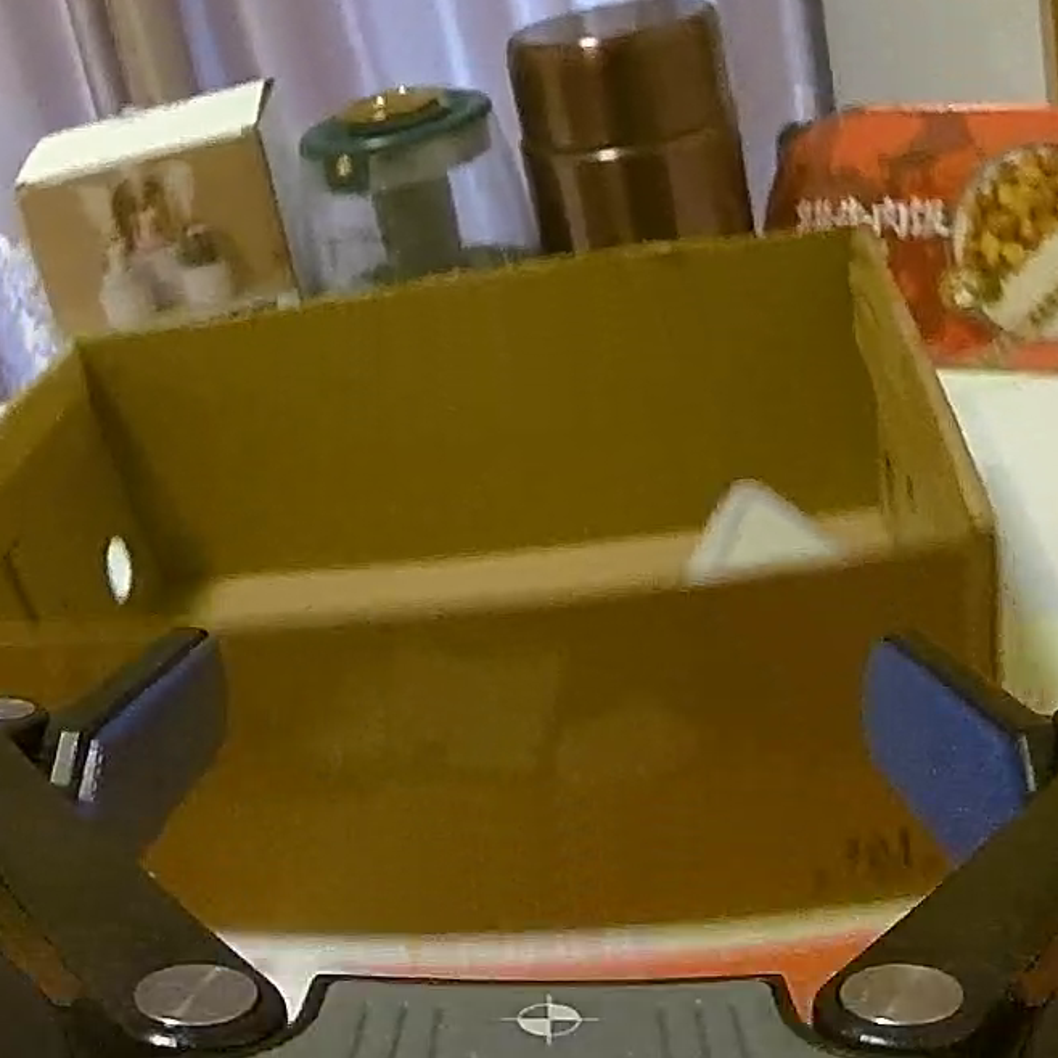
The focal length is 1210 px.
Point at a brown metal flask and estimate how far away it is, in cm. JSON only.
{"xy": [632, 134], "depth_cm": 56.6}
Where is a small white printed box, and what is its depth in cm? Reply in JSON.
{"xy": [166, 214], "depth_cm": 57.4}
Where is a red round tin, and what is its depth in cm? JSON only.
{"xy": [994, 230], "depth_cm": 55.4}
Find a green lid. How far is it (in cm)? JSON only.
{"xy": [352, 131], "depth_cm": 59.7}
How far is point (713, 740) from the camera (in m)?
0.280
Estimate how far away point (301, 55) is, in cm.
148.5
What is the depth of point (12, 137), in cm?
152.8
